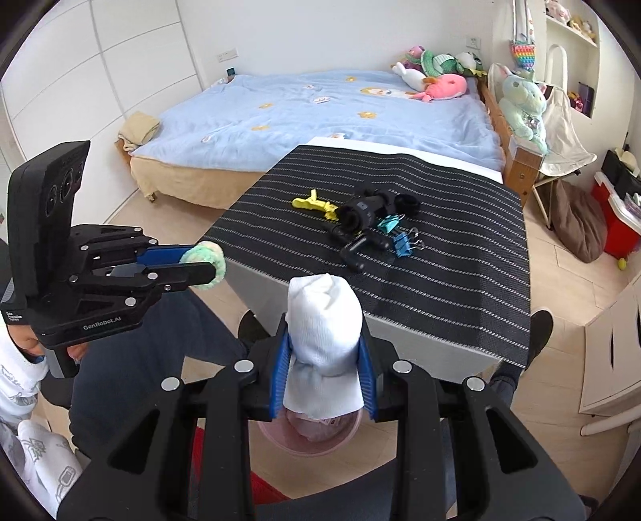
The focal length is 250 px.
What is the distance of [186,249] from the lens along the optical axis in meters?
0.170

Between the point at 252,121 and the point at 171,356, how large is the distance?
840 mm

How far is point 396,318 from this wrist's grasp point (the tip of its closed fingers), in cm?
11.3

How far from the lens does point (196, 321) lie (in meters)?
0.370

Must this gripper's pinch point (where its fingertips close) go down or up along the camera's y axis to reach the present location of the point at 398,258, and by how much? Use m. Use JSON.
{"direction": "up", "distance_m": 0.038}

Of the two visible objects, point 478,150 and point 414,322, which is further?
point 478,150

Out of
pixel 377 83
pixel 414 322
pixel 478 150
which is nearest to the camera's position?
pixel 414 322

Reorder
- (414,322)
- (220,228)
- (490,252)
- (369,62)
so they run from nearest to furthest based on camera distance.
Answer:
1. (414,322)
2. (490,252)
3. (220,228)
4. (369,62)

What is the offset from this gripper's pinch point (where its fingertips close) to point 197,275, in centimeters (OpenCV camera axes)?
(-8.8, -2.6, 3.0)

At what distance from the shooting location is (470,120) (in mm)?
575

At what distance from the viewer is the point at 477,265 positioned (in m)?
0.231

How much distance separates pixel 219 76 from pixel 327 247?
2.360m

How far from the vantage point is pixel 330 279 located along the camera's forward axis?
0.349 feet

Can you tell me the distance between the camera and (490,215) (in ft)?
0.899

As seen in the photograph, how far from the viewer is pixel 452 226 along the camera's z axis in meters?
0.273

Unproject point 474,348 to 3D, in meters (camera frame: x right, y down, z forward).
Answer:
(0.139, 0.080, 0.181)

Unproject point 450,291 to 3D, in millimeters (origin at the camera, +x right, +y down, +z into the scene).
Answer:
(130, 32, 221)

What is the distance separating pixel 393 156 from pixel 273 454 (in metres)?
0.752

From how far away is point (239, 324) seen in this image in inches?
30.70

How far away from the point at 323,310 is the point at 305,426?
23.12 inches

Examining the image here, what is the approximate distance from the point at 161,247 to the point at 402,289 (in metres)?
0.219

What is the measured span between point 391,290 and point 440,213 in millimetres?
136

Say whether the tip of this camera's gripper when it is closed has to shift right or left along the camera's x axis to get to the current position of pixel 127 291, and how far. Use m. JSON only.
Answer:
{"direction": "left", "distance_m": 0.120}

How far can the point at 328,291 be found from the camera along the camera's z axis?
0.321 ft

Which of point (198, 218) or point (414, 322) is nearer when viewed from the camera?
point (414, 322)

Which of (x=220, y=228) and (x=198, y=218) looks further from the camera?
(x=198, y=218)

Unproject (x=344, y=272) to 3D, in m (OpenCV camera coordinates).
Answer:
(0.025, 0.013, 0.256)
